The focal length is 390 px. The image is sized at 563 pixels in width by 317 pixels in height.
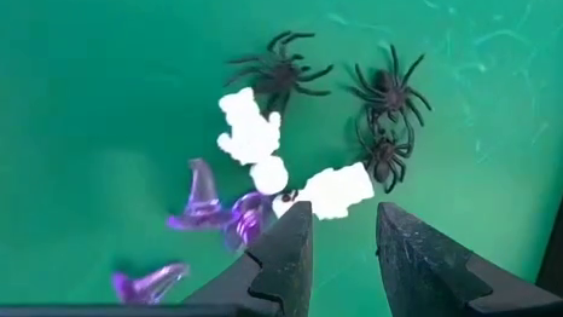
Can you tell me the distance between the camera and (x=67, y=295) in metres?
0.137

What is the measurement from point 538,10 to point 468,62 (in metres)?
0.038

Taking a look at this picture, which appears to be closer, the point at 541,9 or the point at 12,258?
the point at 12,258

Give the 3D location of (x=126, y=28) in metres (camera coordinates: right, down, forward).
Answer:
(-0.046, -0.039, 0.121)

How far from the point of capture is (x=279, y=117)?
0.134 m

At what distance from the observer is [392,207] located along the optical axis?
9.9 centimetres

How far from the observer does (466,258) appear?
0.069 metres

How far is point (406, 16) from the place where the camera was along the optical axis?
139 mm

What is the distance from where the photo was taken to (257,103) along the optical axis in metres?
0.131

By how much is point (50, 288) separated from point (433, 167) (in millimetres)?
146

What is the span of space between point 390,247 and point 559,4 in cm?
14.0

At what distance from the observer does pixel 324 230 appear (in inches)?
6.05

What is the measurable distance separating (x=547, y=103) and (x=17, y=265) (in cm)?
21.3

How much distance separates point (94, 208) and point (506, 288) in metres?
0.120

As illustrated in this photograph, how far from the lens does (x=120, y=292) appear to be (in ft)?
0.454

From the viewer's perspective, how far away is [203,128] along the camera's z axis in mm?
133

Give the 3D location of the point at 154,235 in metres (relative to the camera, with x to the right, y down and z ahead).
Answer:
(-0.043, 0.026, 0.138)

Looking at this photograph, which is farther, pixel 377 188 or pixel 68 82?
pixel 377 188

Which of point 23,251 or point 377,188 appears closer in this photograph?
point 23,251

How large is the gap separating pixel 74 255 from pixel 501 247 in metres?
0.180

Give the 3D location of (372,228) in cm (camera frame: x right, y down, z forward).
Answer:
(3.8, 2.9, 15.9)
